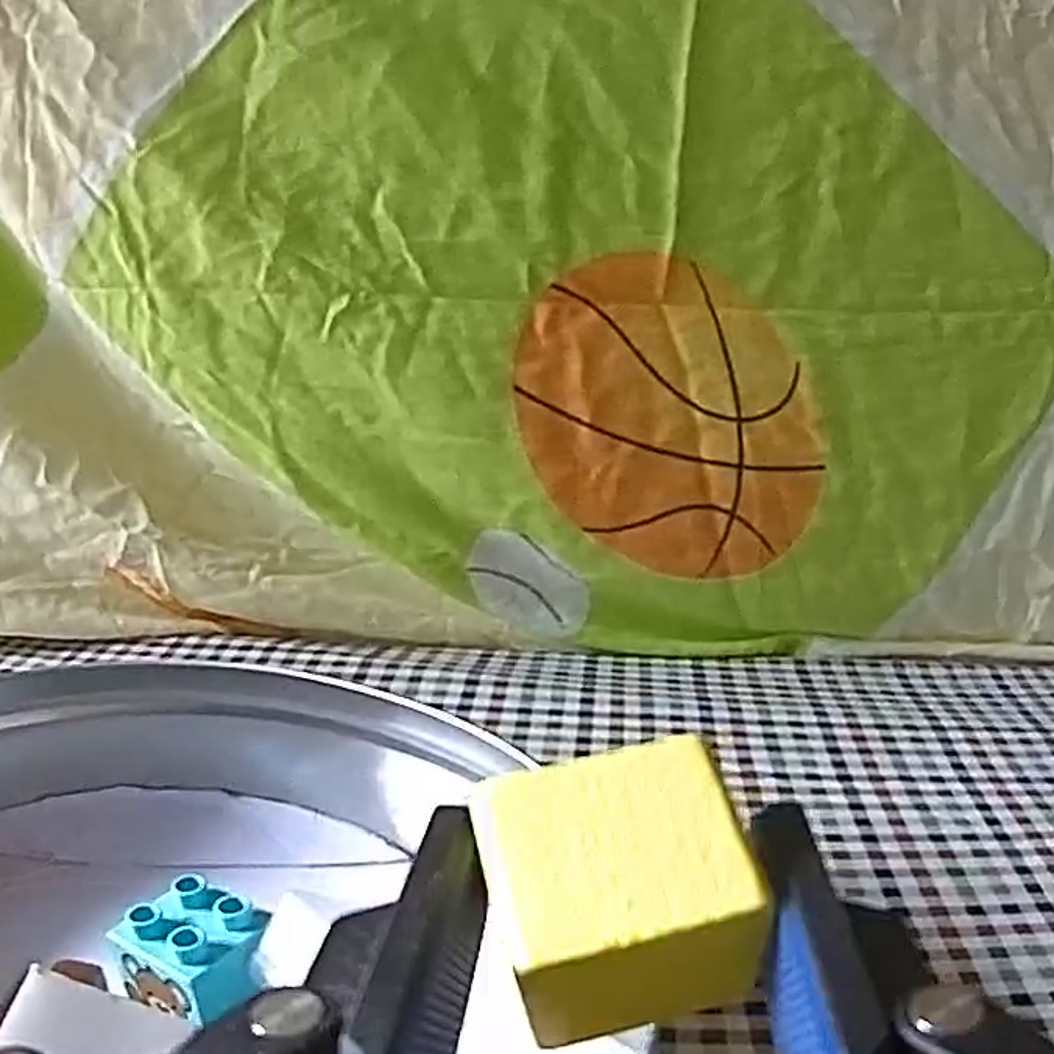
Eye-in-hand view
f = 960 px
Prompt: If you numbered the turquoise toy brick at (184, 937) and the yellow cube at (629, 886) from right to left, which would get number 1: the turquoise toy brick at (184, 937) or the yellow cube at (629, 886)?
Response: The yellow cube.

Prompt: Should a gripper that must stay clear of the yellow cube at (629, 886) avoid moving right from the turquoise toy brick at (184, 937), as seen by the camera?
Response: Yes.

Prompt: Turn this picture through a full turn: is the round metal tin at (67, 719) then on the left or right of it?
Response: Left.

Prompt: To bring the camera into contact with one of the turquoise toy brick at (184, 937) or the yellow cube at (629, 886), which needs more travel?
Response: The turquoise toy brick.

